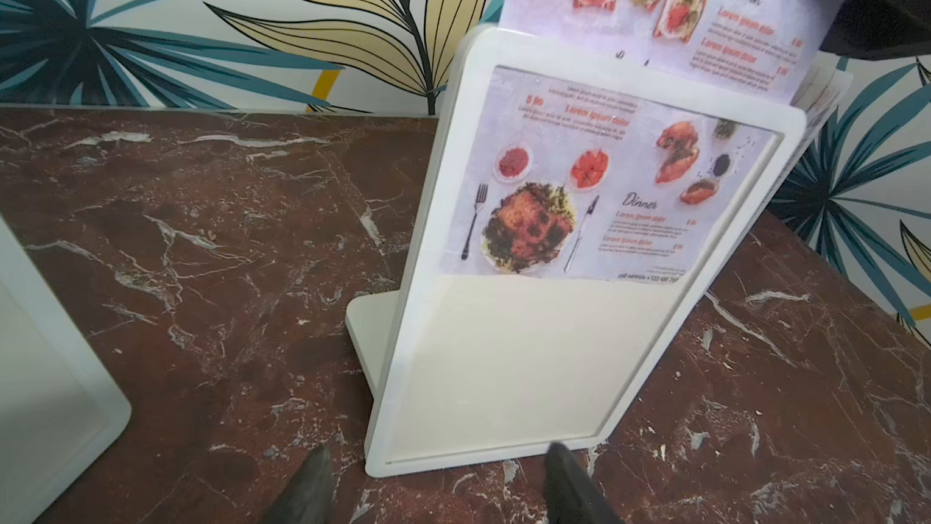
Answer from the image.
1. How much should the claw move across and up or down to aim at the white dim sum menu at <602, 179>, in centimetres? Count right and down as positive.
6.9, -2.8
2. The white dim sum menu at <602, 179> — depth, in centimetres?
17.1
